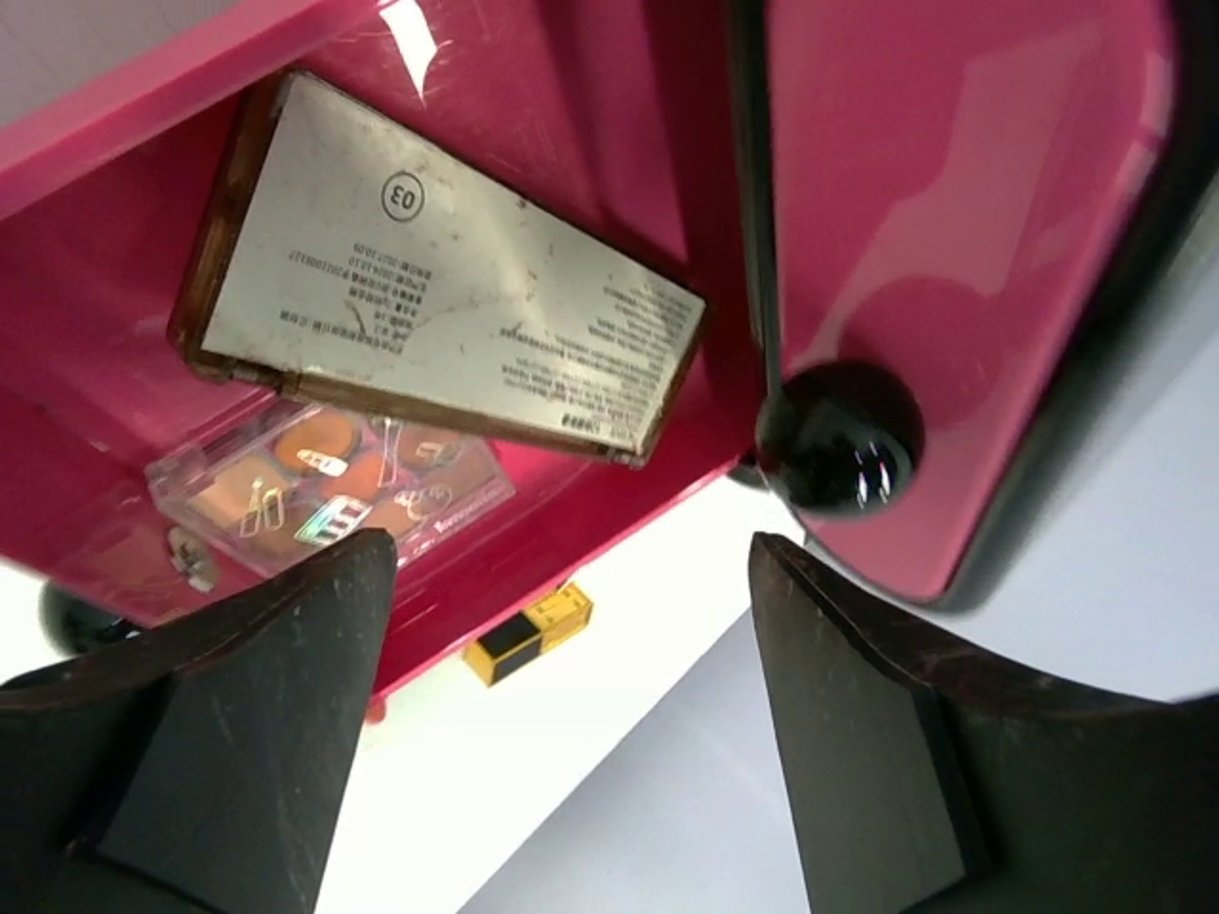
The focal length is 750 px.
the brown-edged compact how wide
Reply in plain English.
roughly 5.3 centimetres
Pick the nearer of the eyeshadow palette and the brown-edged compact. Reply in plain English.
The brown-edged compact is nearer.
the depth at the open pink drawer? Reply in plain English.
Roughly 10.2 centimetres.
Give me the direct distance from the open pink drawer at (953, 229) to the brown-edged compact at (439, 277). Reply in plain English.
~9.4 centimetres
